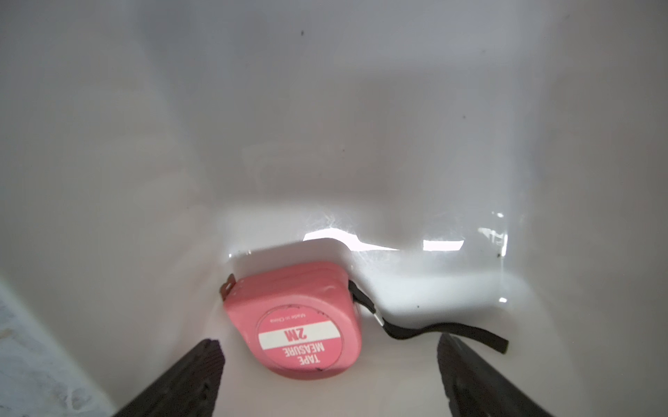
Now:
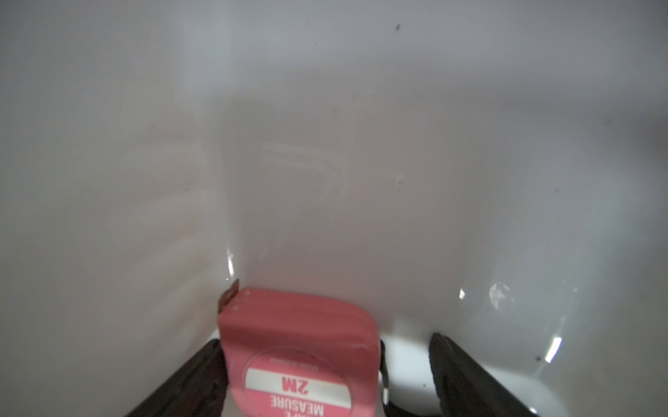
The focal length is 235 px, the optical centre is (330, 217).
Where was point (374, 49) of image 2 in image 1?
[292, 56]
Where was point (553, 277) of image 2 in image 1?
[485, 187]
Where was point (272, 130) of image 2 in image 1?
[237, 142]
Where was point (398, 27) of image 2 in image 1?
[304, 33]
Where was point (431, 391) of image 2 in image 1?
[426, 310]
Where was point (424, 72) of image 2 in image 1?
[335, 61]
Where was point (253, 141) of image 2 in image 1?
[225, 155]
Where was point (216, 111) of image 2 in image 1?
[191, 140]
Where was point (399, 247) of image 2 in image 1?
[361, 201]
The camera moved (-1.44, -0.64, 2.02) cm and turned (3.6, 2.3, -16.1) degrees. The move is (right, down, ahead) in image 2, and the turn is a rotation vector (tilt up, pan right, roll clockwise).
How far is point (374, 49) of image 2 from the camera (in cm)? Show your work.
Same point in image 1: (292, 56)
Lens distortion: small, but non-square pixels can throw off triangulation
Depth by eye ≈ 6.5 cm
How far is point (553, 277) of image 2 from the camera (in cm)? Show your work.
Same point in image 1: (485, 187)
Lens distortion: small
Corrected for the turn = (485, 187) rotated by (-3.6, -2.3, 16.1) degrees = (472, 244)
Shift in x = 472 − 553 = -81 px
Pixels from centre = 472 − 330 = 142 px
Depth = (focal length × move right − pixels from centre × move ahead) / shift = (235 × (-1.44) − 142 × 2.02) / (-81) = (-338.4 − 286.84) / (-81) = -625.24 / (-81) = 7.7 cm
